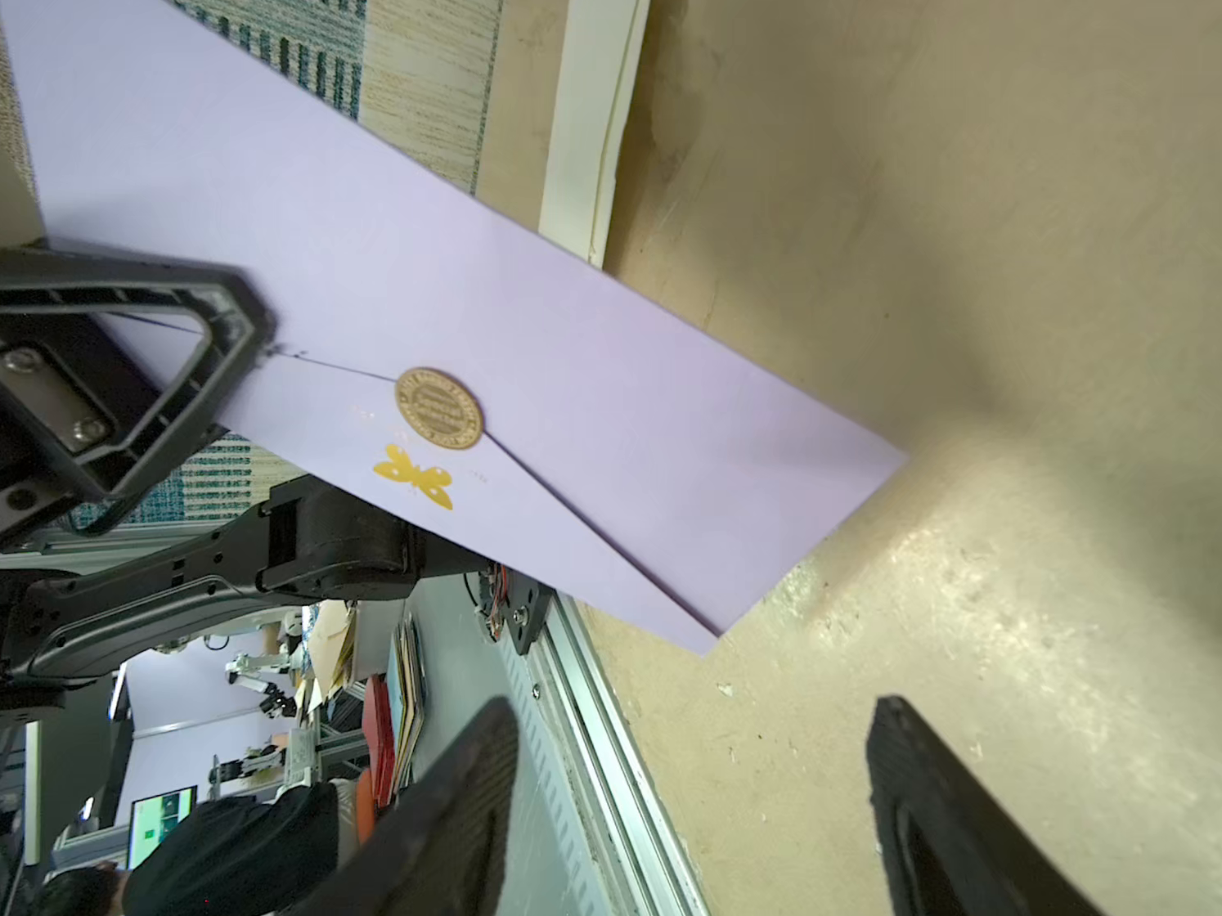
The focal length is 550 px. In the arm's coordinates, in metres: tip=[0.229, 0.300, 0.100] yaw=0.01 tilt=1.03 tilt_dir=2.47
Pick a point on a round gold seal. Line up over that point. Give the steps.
Round gold seal: pixel (438, 408)
Where the gripper would land: (954, 653)
Error right in the picture ≈ -0.082 m
Error up in the picture ≈ 0.060 m
Picture right, in the arm's axes = (cos(yaw), sin(yaw)) = (cos(0.01), sin(0.01)) = (1.000, 0.010)
Picture up, in the arm's axes = (-sin(yaw), cos(yaw)) = (-0.010, 1.000)
Move = error right × picture right + error up × picture up = -0.082 × (1.000, 0.010) + 0.060 × (-0.010, 1.000) = (-0.083, 0.059) m
New position = tip + move = (0.229, 0.300) + (-0.083, 0.059) = (0.146, 0.359) m
Distance to move = √((-0.083)² + 0.059²) = 0.102 m
Lined up before moving (within 0.02 m)? 0.102 ≥ 0.02, so no
